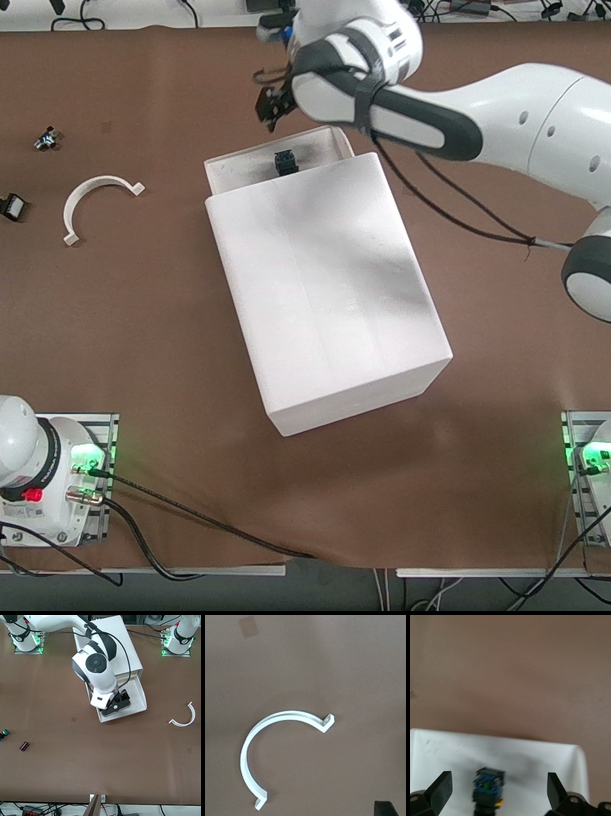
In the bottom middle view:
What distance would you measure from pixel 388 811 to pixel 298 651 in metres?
0.399

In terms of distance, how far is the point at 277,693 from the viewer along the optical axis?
1.745ft

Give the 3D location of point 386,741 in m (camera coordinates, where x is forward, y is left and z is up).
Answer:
(0.568, -0.134, -0.043)

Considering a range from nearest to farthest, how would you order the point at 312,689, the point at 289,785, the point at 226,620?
1. the point at 226,620
2. the point at 312,689
3. the point at 289,785

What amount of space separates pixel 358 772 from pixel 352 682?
0.510 feet

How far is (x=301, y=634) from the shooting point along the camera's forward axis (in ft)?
1.659

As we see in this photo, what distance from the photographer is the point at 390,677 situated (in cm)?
53.4

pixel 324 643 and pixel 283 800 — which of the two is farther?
pixel 283 800

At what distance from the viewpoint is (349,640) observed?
1.681 feet

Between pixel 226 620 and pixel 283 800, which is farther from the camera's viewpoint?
pixel 283 800

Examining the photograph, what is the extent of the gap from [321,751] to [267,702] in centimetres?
12.1

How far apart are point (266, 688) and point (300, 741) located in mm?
105

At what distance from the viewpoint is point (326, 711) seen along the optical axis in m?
0.546

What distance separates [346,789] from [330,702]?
0.159 metres

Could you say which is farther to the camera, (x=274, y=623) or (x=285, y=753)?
(x=285, y=753)

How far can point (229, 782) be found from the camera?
0.575 m

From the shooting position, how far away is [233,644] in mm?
505

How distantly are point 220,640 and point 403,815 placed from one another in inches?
17.00

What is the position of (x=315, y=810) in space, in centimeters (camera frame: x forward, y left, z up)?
(59.9, -1.7, -16.2)

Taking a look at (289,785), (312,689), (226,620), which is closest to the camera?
(226,620)

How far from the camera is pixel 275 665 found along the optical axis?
20.40 inches

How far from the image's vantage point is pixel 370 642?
0.515 m

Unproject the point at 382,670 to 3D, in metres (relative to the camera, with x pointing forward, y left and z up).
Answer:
(0.530, -0.121, 0.071)
